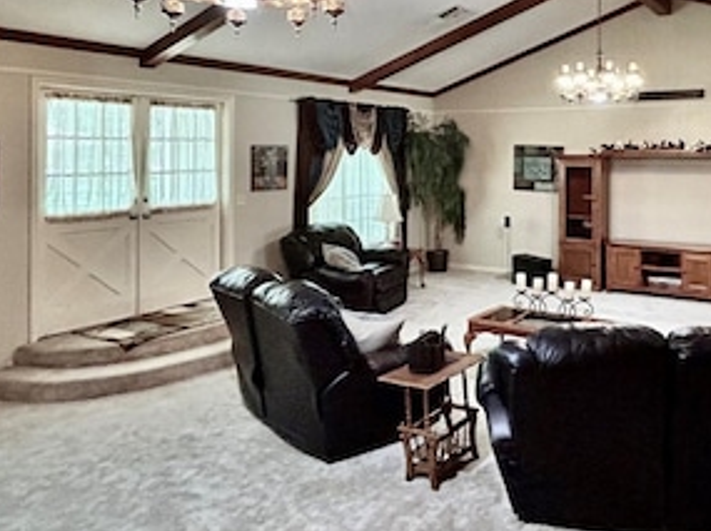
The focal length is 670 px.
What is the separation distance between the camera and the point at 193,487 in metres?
4.10

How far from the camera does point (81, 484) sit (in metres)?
4.26

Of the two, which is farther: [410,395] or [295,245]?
[295,245]

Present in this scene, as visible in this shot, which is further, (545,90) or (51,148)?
(545,90)

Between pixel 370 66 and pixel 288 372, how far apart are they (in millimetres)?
5032

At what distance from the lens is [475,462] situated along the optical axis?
406cm

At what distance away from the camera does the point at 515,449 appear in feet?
10.7

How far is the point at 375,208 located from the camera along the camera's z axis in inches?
371

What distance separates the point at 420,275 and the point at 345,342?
17.4 feet

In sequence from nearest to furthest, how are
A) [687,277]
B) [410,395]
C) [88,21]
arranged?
[410,395], [88,21], [687,277]

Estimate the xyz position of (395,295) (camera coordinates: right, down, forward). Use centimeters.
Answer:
(53, 29, 789)

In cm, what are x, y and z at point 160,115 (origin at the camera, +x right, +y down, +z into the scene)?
(-186, -155, 697)

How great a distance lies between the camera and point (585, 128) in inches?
334

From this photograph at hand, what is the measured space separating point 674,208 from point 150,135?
236 inches

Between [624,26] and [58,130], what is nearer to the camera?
[58,130]

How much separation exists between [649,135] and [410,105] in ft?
11.5

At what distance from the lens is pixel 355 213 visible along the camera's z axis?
9.17 meters

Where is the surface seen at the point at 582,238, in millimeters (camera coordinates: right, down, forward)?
(3032, -371, 8480)

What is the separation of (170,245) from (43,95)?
6.05 feet

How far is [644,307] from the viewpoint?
23.6 ft

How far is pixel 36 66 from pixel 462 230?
5.95m

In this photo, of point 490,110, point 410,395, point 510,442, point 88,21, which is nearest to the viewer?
point 510,442

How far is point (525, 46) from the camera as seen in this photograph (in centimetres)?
852
